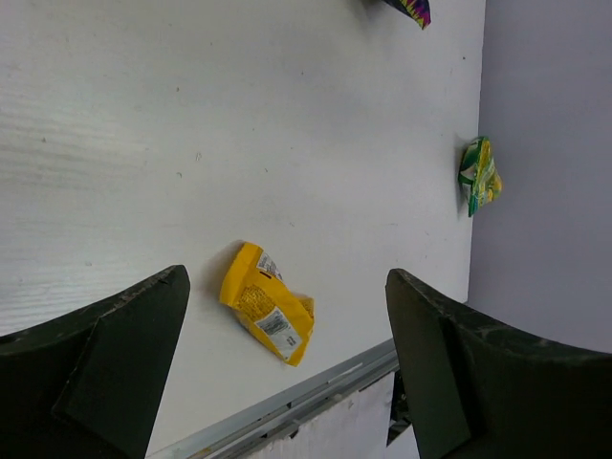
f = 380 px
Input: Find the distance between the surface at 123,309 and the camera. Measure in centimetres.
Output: 9.7
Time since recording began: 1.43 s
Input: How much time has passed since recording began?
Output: 1.43 seconds have passed since recording began.
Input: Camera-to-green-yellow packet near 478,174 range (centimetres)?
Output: 62.9
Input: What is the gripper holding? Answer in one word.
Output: Nothing
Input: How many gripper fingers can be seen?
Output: There are two gripper fingers in view.
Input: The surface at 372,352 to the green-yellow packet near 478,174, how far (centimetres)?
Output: 36.0
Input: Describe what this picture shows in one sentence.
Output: Two dark gripper fingers are over a pale surface with a few small, colourful packets lying on it.
